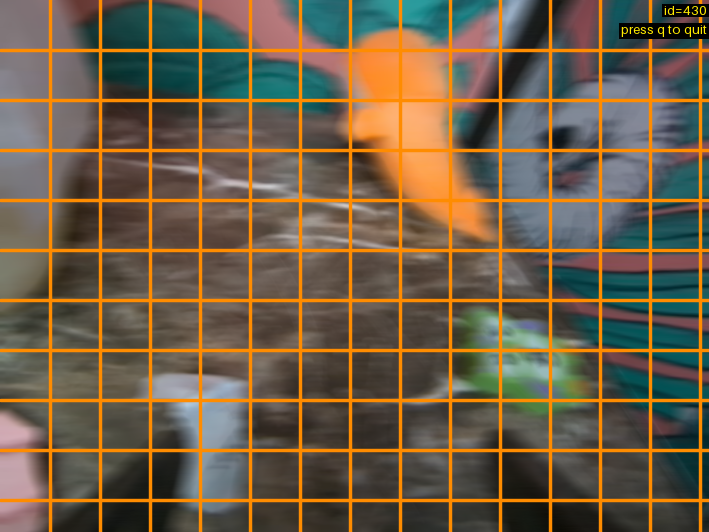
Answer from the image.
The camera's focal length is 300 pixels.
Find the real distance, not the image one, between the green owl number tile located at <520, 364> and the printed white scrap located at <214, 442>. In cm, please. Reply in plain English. The real-world distance between the green owl number tile located at <520, 364> and the printed white scrap located at <214, 442> is approximately 17.5 cm.
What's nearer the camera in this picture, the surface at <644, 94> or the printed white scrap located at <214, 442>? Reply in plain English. Between the printed white scrap located at <214, 442> and the surface at <644, 94>, the nearer to the camera turns out to be the printed white scrap located at <214, 442>.
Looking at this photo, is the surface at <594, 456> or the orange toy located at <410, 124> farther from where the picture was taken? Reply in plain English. Depth comparison of the surface at <594, 456> and the orange toy located at <410, 124>: the farther is the orange toy located at <410, 124>.
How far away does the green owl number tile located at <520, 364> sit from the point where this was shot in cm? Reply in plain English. By my estimate, the green owl number tile located at <520, 364> is 18.8 cm from the camera.
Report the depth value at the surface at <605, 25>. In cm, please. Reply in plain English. The surface at <605, 25> sits 31.7 cm from the camera.
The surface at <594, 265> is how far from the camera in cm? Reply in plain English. The surface at <594, 265> is at a depth of 30.9 cm.
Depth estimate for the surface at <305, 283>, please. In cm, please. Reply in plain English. The camera sees the surface at <305, 283> at a depth of 20.9 cm.
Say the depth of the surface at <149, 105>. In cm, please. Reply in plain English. The distance from the camera to the surface at <149, 105> is 29.9 cm.
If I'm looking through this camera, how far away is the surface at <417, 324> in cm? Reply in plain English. The depth of the surface at <417, 324> is 21.1 cm.
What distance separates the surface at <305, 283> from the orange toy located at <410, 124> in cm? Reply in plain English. Going straight from the surface at <305, 283> to the orange toy located at <410, 124> covers 15.8 cm.
